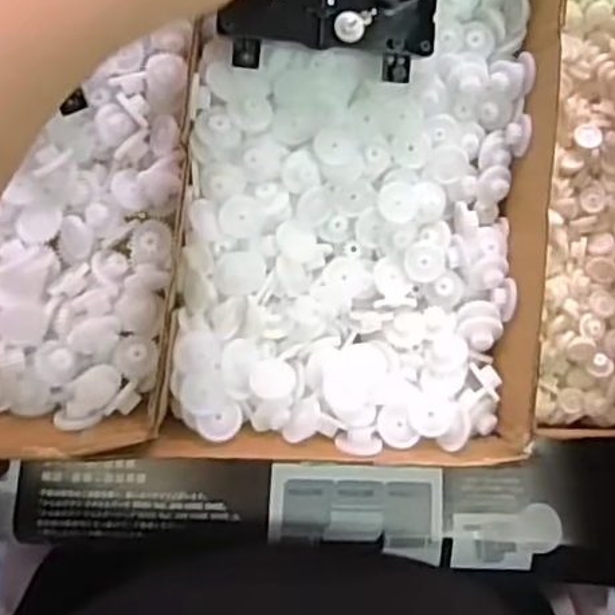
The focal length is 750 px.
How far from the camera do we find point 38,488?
395 mm

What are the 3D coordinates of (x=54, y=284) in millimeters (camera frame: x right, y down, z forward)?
(-117, -14, 366)

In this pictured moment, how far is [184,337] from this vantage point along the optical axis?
0.35 meters

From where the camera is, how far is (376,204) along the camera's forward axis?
0.37m

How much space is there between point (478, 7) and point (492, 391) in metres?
0.19

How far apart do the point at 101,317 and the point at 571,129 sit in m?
0.25

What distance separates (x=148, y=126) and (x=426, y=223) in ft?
0.48

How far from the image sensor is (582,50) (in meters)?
0.36

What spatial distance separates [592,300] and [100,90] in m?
0.27

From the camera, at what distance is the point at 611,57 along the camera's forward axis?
0.36 meters

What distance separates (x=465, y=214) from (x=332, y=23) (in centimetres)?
11.7

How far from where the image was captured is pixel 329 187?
36.9 centimetres

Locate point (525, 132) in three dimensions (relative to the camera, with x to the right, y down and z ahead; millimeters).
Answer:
(111, -89, 365)

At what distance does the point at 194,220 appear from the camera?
350mm

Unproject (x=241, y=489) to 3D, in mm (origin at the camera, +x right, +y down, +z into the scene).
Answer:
(-35, 97, 455)

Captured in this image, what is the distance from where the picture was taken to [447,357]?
14.86 inches

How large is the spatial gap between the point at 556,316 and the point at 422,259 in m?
0.07

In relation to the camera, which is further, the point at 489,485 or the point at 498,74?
the point at 489,485

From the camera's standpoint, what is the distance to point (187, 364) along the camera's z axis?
0.35m
